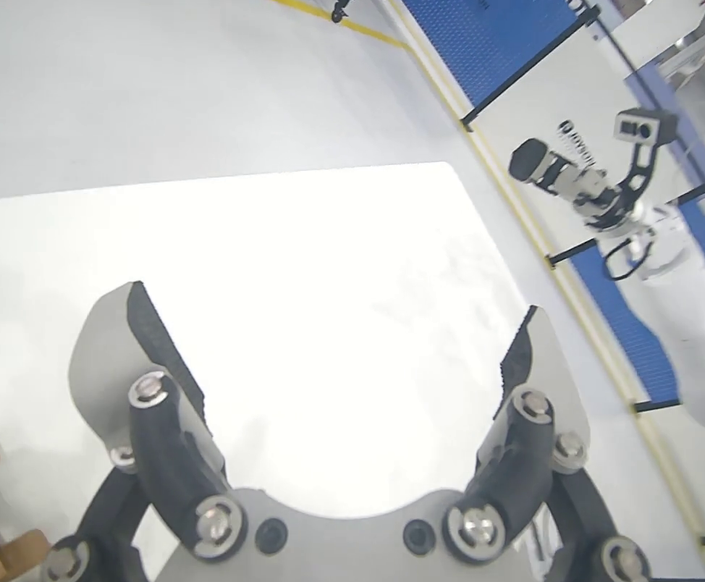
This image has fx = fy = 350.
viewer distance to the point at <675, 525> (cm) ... 251
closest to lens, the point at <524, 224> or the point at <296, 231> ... point at <296, 231>
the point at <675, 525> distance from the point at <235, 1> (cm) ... 460
